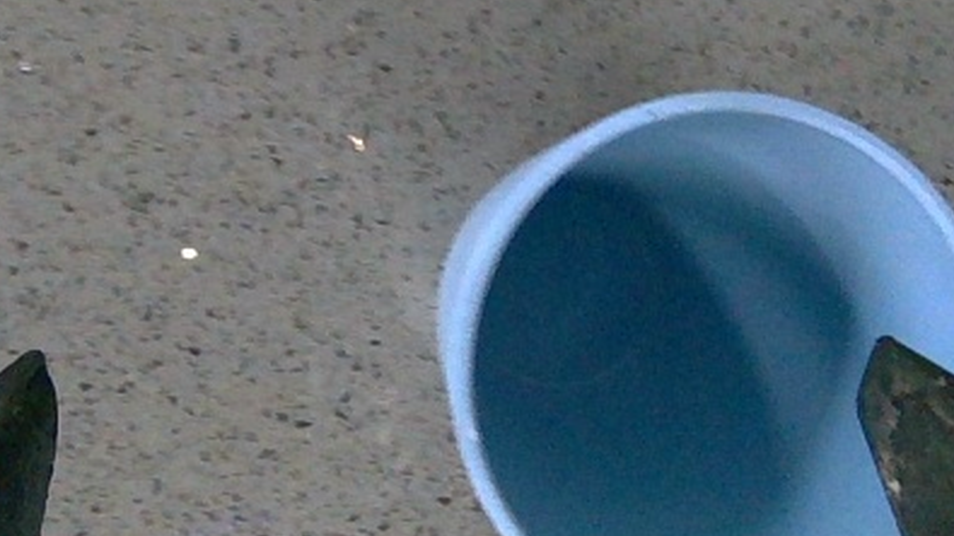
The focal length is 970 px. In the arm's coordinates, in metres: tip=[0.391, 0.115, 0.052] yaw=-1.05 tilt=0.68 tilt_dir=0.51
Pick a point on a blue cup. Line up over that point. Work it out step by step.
Blue cup: pixel (675, 293)
Where the gripper would land: (376, 350)
Gap right in the picture ≈ 0.072 m
Gap up in the picture ≈ 0.015 m
Picture right, in the arm's axes = (cos(yaw), sin(yaw)) = (cos(-1.05), sin(-1.05)) = (0.498, -0.867)
Picture up, in the arm's axes = (-sin(yaw), cos(yaw)) = (0.867, 0.498)
Move = gap right · picture right + gap up · picture up = 0.072 · (0.498, -0.867) + 0.015 · (0.867, 0.498) = (0.049, -0.055) m
Target = tip + move = (0.391, 0.115) + (0.049, -0.055) = (0.440, 0.060) m
Length of the move = √(0.049² + (-0.055)²) = 0.074 m
Already lined up (within 0.02 m)? 0.074 ≥ 0.02, so no
